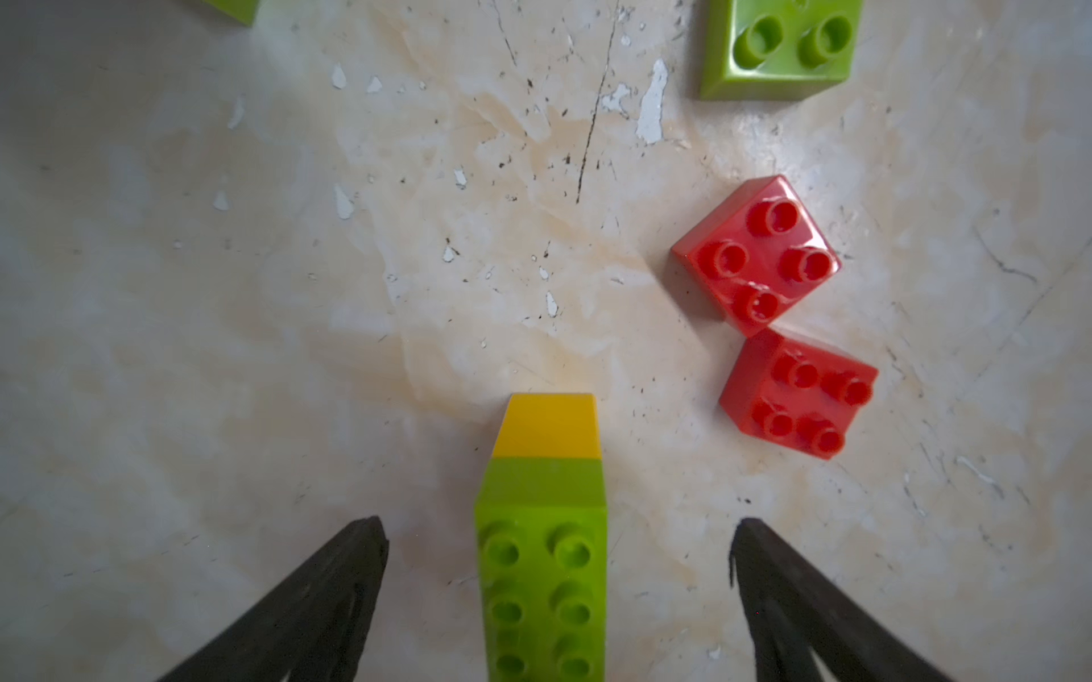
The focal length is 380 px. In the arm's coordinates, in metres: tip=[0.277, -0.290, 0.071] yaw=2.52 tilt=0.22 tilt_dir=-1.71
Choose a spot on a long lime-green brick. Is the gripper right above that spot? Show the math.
Long lime-green brick: pixel (540, 510)
Where the gripper would land: (550, 541)
Offset right in the picture: about -0.002 m
Offset up in the picture: about 0.012 m
Picture right, in the arm's axes = (cos(yaw), sin(yaw)) = (cos(2.52), sin(2.52)) = (-0.813, 0.582)
Picture up, in the arm's axes = (-sin(yaw), cos(yaw)) = (-0.582, -0.813)
Move = offset right * picture right + offset up * picture up = -0.002 * (-0.813, 0.582) + 0.012 * (-0.582, -0.813) = (-0.005, -0.011) m
New position = tip + move = (0.277, -0.290) + (-0.005, -0.011) = (0.272, -0.301) m
Length of the move = sqrt((-0.005)^2 + (-0.011)^2) = 0.012 m
Lined up (within 0.02 m)? 0.012 < 0.02, so yes
